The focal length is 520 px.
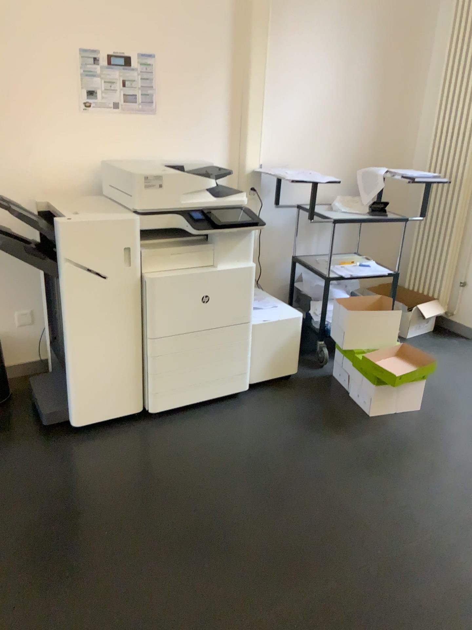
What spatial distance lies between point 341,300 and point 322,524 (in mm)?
1430

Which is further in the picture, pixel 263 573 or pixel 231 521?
pixel 231 521

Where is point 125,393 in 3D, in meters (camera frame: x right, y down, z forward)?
(-0.53, 0.42, 2.55)

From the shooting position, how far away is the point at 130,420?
8.50 ft

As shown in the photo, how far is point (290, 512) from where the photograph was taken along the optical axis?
2.06 meters

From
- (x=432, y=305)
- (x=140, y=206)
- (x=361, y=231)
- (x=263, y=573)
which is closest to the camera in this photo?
(x=263, y=573)

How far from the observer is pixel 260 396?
2.88m

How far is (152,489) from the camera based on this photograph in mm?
2143

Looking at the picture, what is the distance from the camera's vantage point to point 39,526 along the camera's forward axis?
192cm

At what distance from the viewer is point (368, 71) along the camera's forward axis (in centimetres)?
354

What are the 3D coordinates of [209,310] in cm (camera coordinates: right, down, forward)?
(-13, 1, 257)

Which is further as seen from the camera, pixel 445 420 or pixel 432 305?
pixel 432 305

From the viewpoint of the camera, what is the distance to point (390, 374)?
2.70 m

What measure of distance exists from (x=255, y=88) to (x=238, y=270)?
1226 mm

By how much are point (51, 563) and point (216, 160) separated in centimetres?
229

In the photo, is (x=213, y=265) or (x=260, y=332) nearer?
(x=213, y=265)

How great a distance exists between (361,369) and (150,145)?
1.69 metres

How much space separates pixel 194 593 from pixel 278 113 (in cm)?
268

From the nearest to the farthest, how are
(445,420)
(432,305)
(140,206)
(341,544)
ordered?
(341,544), (140,206), (445,420), (432,305)

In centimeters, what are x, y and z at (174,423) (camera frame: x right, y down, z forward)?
(-30, 57, 260)

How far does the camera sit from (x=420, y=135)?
12.3ft

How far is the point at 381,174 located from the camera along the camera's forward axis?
11.2 feet

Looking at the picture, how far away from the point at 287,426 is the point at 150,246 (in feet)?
3.68
